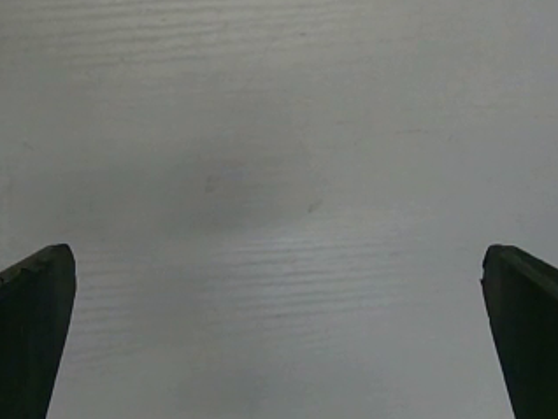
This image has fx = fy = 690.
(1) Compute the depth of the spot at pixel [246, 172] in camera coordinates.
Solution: Looks like 0.250 metres.
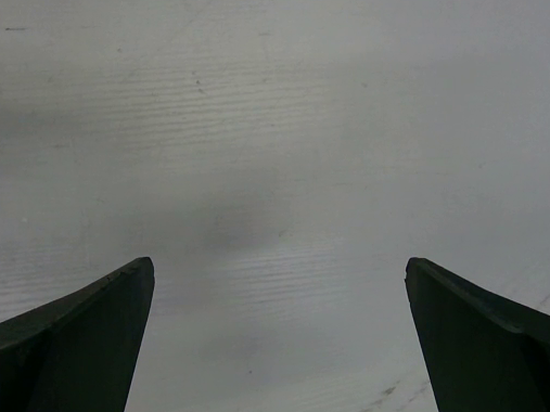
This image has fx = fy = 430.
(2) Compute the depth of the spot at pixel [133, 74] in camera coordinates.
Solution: Looks like 0.231 metres.
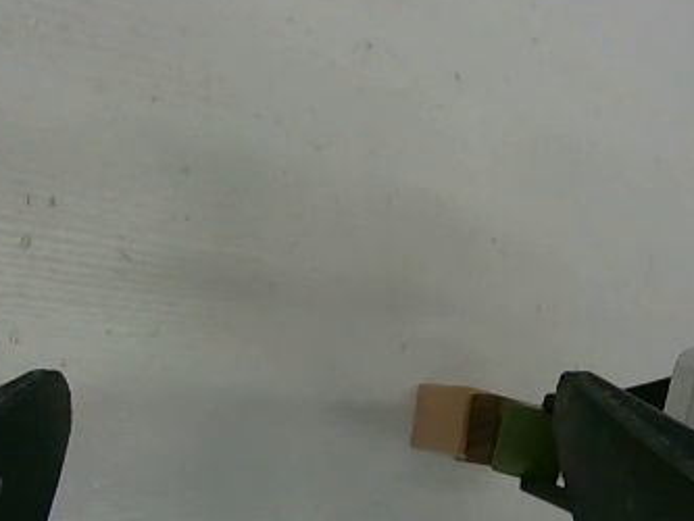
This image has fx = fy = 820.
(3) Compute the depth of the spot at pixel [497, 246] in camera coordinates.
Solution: Looks like 0.416 metres.
